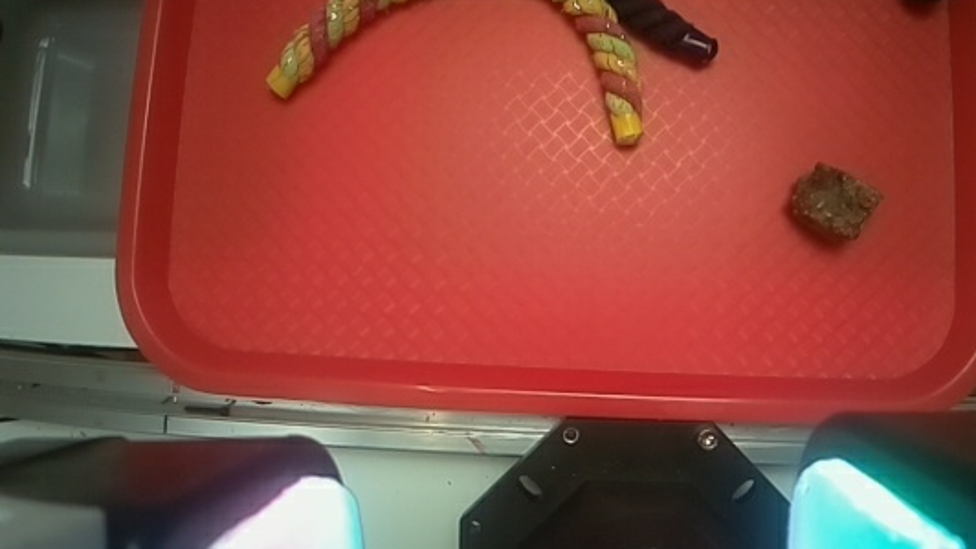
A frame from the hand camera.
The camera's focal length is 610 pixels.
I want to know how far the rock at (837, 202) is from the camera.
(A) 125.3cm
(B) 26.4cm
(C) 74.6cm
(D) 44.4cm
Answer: (B) 26.4cm
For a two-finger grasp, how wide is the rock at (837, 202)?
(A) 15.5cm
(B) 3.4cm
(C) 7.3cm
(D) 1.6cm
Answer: (B) 3.4cm
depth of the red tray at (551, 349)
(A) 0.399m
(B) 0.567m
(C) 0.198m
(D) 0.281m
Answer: (D) 0.281m
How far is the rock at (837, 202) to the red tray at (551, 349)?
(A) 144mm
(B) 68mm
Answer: (A) 144mm
